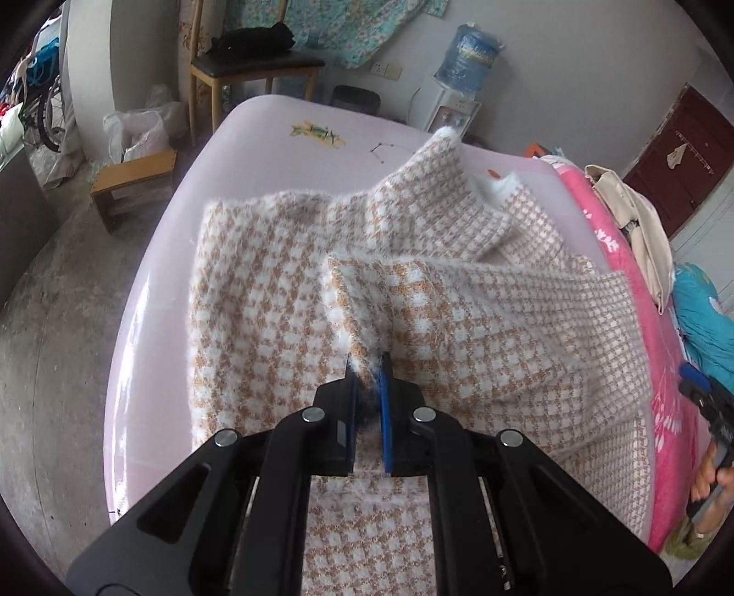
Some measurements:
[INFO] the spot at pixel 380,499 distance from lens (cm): 12.1
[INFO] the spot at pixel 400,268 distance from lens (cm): 15.4
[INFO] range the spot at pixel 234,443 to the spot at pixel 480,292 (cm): 15.7
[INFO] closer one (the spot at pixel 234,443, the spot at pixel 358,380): spot at pixel 234,443
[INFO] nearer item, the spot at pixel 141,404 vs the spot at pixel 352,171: spot at pixel 141,404
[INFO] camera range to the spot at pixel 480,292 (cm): 17.0
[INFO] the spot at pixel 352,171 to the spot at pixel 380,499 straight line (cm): 28.6
